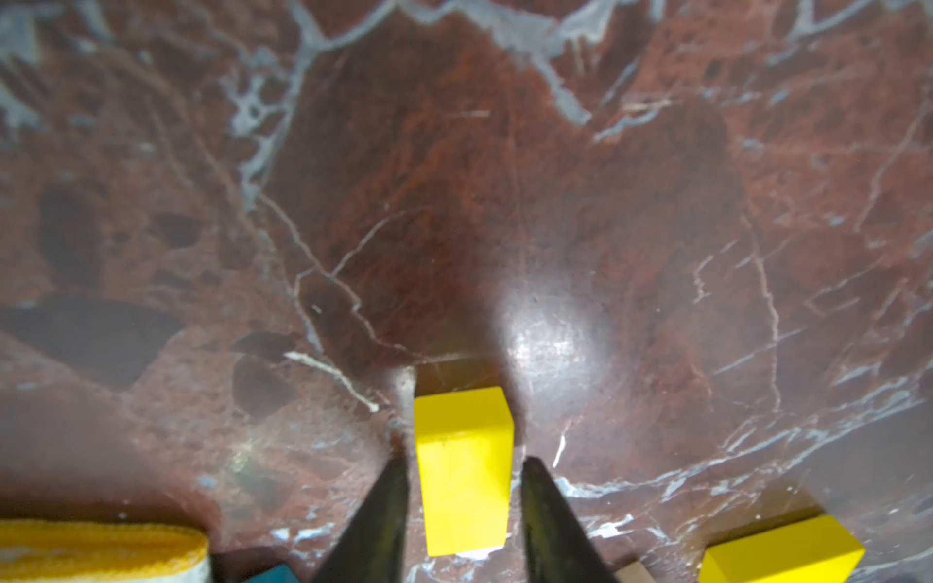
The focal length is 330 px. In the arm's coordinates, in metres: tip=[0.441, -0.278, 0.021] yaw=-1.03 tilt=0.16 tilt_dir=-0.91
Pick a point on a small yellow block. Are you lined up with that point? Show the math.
Small yellow block: at (464, 430)
Where the gripper would land: (464, 475)
Offset right in the picture ≈ 0.000 m
Offset up in the picture ≈ 0.023 m
Picture right, in the arm's axes = (cos(yaw), sin(yaw)) = (cos(-1.03), sin(-1.03)) = (0.515, -0.857)
Picture up, in the arm's axes = (-sin(yaw), cos(yaw)) = (0.857, 0.515)
Move = offset right × picture right + offset up × picture up = 0.000 × (0.515, -0.857) + 0.023 × (0.857, 0.515) = (0.020, 0.012) m
Target = tip + move = (0.441, -0.278) + (0.020, 0.012) = (0.461, -0.266) m
Length of the move = √(0.020² + 0.012²) = 0.023 m
Lined up (within 0.02 m)? 0.023 ≥ 0.02, so no
